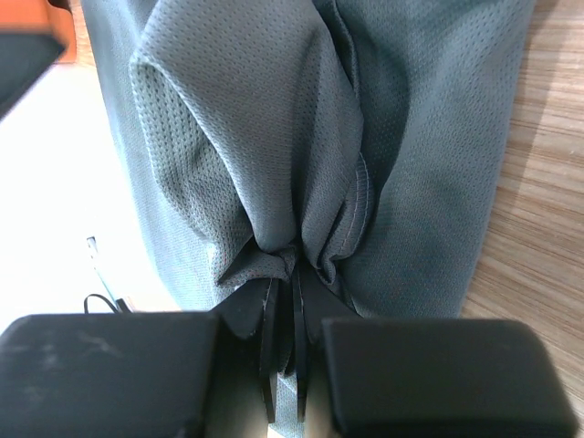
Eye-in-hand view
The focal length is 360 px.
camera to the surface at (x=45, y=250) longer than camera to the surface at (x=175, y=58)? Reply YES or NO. YES
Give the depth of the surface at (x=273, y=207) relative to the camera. Roughly 109 millimeters
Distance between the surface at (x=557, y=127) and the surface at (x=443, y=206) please Roughly 32 millimeters
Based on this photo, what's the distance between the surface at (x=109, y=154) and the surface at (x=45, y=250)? Roughly 436 millimeters
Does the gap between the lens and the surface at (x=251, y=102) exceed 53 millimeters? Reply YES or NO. YES
